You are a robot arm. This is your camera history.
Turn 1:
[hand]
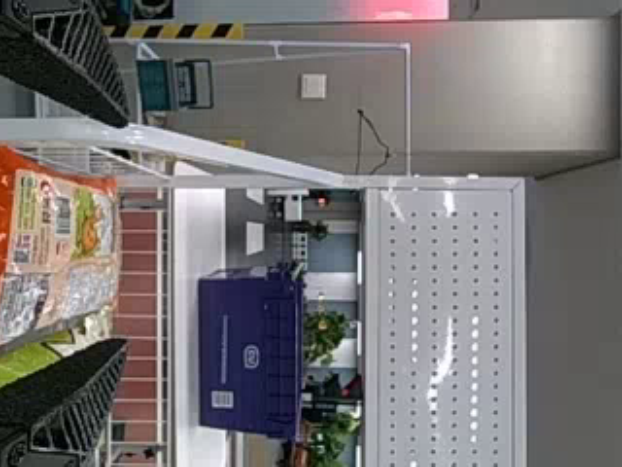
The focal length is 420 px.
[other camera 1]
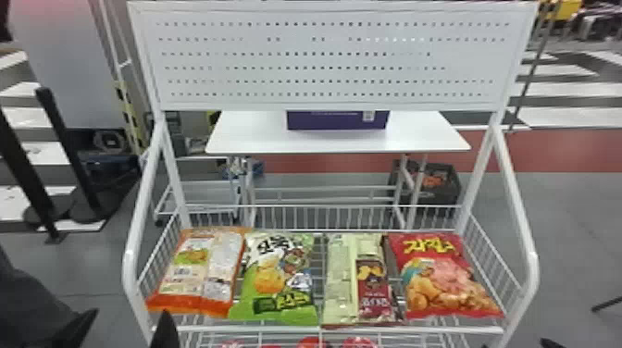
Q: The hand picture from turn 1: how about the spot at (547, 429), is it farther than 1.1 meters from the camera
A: yes
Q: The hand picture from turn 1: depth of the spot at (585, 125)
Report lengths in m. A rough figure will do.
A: approx. 2.1 meters
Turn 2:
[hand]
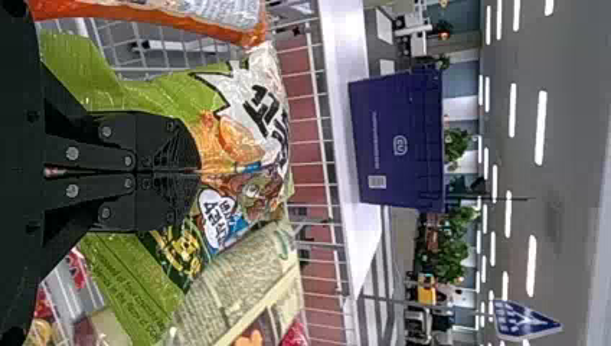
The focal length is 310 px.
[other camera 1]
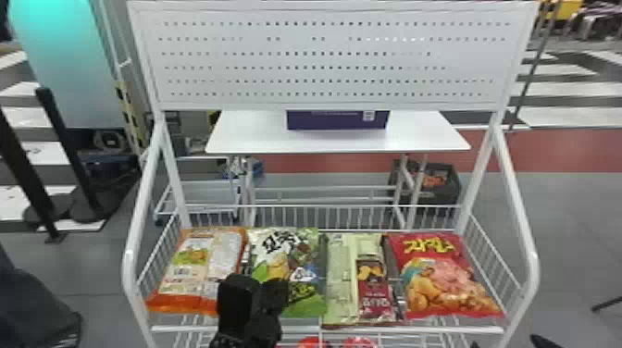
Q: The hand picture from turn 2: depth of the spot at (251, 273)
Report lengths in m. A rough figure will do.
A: approx. 0.3 meters
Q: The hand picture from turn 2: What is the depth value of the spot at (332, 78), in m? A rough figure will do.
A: approx. 1.0 meters
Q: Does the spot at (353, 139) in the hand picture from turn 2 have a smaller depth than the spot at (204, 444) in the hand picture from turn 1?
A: yes
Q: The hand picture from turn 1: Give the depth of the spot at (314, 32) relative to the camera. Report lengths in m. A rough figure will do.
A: approx. 2.1 meters
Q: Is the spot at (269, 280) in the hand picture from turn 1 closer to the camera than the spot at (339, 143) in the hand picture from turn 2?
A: no
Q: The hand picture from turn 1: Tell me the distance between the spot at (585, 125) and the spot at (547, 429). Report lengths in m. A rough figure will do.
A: approx. 1.8 meters
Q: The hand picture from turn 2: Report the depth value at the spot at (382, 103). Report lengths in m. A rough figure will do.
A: approx. 1.1 meters
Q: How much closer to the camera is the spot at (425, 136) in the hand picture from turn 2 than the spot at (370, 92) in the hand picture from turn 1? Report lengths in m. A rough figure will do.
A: 1.1 meters
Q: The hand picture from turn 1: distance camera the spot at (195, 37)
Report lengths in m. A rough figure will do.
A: approx. 2.1 meters
